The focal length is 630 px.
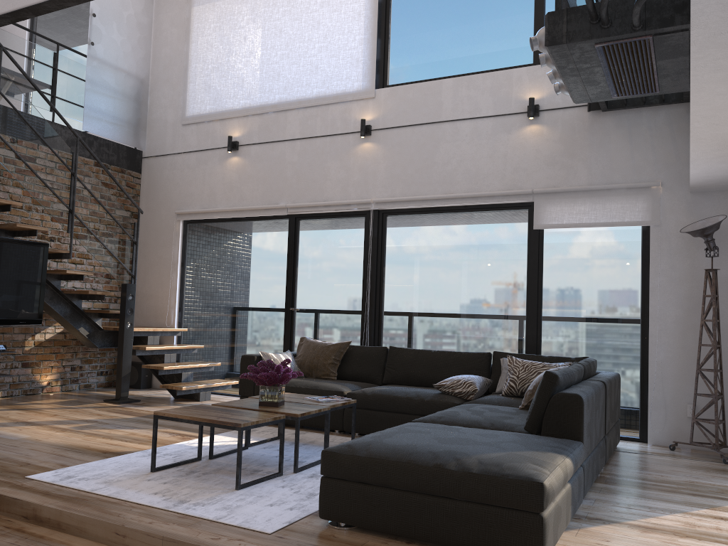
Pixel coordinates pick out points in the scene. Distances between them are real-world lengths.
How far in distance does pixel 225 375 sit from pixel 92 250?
6.68 ft

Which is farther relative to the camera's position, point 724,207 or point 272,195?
point 272,195

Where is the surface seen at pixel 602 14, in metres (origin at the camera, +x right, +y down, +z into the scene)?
(1.22, -1.37, 3.21)

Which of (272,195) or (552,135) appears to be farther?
(272,195)

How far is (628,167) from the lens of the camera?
17.5 feet

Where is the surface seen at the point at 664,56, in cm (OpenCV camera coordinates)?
(168, -126, 352)

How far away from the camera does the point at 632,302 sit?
5328 mm

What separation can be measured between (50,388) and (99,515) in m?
4.57

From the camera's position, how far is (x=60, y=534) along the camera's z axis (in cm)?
289

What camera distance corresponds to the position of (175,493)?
3240 mm

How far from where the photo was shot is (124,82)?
7652mm

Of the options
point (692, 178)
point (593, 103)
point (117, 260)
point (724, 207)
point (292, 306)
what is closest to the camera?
point (692, 178)

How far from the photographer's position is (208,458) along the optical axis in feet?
13.2

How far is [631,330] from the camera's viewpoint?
5.32 m

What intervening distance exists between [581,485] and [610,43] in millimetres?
2324

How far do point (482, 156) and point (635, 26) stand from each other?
2.71 metres

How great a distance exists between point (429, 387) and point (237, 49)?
4.61 m

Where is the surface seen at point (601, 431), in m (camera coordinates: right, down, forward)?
(1.49, 0.93, 3.95)

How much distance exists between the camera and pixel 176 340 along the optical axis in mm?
7572

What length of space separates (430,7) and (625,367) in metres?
3.96

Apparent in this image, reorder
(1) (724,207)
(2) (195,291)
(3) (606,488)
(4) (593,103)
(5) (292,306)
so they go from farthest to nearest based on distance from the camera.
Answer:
(2) (195,291), (5) (292,306), (4) (593,103), (1) (724,207), (3) (606,488)

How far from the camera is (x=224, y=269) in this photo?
7343mm

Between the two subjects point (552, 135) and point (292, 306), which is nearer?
point (552, 135)
